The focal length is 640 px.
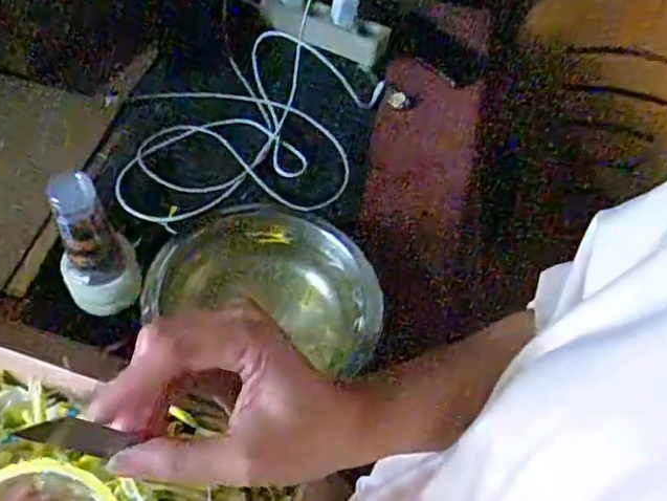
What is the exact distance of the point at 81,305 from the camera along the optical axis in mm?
651

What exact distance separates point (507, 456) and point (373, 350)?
37.0 centimetres

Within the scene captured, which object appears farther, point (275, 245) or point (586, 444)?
point (275, 245)

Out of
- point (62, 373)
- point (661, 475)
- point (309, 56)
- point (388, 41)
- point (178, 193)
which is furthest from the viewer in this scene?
point (388, 41)

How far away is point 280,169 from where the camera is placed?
796mm

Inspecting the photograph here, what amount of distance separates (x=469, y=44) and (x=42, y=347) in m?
0.707

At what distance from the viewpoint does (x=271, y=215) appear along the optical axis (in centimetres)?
69.3

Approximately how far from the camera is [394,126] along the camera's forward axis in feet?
3.055

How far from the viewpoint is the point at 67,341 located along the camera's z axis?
24.76 inches

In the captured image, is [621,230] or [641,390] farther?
[621,230]

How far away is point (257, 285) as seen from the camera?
2.208ft

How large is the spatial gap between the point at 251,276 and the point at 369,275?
12.4 centimetres

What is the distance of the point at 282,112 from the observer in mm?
840

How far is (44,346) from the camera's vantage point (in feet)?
2.019

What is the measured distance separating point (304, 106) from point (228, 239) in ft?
1.038

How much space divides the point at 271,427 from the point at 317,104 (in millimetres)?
717

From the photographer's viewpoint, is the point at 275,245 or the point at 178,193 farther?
the point at 178,193

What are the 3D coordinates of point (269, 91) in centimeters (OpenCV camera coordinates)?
(-9.2, -22.7, 91.2)

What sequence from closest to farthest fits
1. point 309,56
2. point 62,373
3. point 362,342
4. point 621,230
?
point 621,230, point 62,373, point 362,342, point 309,56

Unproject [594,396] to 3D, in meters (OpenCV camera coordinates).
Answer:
(0.101, 0.057, 0.256)

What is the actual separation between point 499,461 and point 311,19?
0.799m

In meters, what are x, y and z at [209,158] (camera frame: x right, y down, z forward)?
(-0.157, -0.116, 0.801)

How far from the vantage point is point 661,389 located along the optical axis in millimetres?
236
